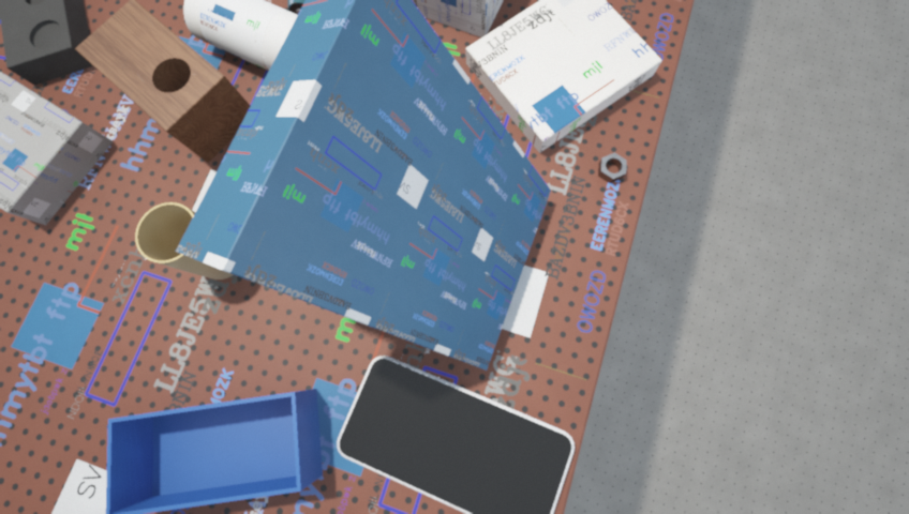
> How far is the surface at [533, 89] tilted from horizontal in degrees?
0
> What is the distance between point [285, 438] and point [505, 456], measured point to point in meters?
0.16
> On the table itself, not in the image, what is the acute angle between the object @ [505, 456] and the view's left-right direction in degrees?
22
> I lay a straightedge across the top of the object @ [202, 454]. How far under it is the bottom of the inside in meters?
0.04
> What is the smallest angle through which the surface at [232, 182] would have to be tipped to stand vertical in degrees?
60
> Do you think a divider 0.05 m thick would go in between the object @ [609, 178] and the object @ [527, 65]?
No.
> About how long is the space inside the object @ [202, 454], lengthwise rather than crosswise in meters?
0.12
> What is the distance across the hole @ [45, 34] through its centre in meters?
0.03
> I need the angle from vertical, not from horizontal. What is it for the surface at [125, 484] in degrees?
0
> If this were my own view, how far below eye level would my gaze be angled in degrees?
77
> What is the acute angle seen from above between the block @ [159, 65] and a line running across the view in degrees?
41
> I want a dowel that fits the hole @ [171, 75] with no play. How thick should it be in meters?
0.03
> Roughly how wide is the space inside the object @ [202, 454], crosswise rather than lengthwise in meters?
0.06
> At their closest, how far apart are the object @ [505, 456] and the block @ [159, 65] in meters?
0.22
